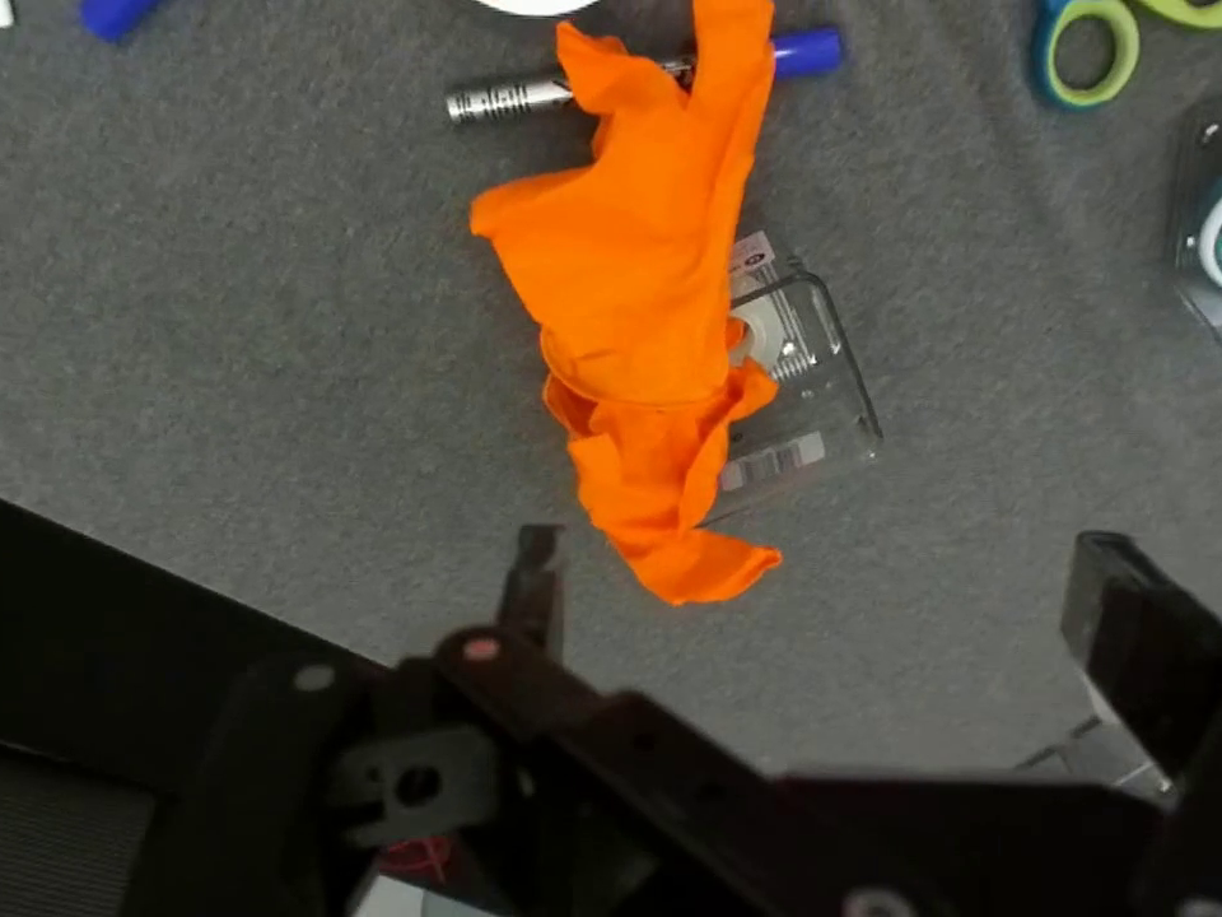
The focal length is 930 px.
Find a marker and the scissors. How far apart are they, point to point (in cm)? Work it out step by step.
Marker: at (498, 99), depth ≈ 38.6 cm
Scissors: at (1115, 80), depth ≈ 39.2 cm
Gap in the image plane ≈ 25.8 cm
Depth gap = 39.2 - 38.6 = 0.6 cm
Distance = √(gap in the image plane² + depth gap²) = √(25.8² + 0.6²) = 25.8 cm
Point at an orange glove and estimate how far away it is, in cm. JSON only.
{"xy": [611, 231], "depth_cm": 34.9}
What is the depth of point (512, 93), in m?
0.385
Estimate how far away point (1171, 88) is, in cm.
40.6
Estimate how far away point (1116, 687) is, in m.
0.145
